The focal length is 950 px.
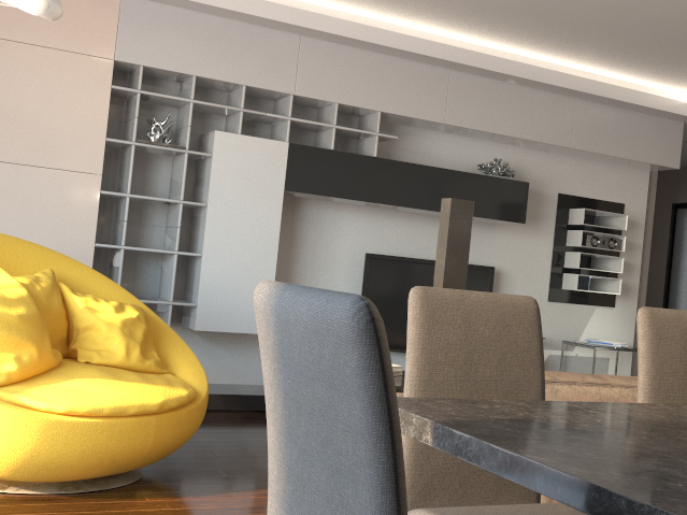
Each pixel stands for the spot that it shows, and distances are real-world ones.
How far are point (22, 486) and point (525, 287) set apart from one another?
4620 mm

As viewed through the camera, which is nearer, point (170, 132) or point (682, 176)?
point (170, 132)

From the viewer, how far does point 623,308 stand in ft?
26.2

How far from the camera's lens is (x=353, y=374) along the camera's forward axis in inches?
39.0

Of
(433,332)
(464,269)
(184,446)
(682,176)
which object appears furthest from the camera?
(682,176)

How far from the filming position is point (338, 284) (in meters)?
6.97

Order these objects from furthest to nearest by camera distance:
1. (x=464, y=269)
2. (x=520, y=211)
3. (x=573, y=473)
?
(x=520, y=211)
(x=464, y=269)
(x=573, y=473)

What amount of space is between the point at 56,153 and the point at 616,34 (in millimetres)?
3559

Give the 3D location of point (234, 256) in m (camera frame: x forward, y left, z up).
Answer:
(6.29, 0.69, 0.01)

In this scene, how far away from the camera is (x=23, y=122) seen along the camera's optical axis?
5.80 metres

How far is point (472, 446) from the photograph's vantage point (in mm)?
1386

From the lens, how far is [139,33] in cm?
602

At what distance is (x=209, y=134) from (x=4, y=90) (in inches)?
47.9

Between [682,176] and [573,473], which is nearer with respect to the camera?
[573,473]

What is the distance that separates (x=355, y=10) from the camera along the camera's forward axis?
6.32 m

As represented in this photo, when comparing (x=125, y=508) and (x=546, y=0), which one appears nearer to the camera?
(x=125, y=508)

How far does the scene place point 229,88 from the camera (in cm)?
648

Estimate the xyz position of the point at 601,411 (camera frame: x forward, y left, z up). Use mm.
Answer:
(1798, -502, -301)

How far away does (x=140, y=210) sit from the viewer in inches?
253

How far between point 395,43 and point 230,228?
1.66 metres

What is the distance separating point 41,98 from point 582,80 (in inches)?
148

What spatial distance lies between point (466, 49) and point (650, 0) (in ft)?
5.42

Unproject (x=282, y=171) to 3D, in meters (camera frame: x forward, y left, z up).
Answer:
(6.39, 0.39, 0.57)
